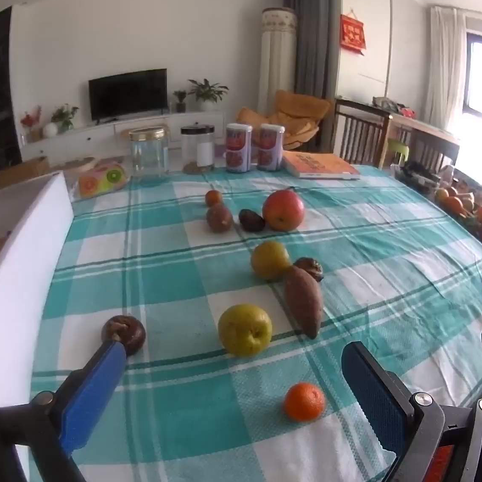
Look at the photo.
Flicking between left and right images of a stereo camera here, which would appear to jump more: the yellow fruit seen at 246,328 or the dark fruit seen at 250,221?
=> the yellow fruit
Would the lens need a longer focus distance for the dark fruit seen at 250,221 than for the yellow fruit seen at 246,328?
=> yes
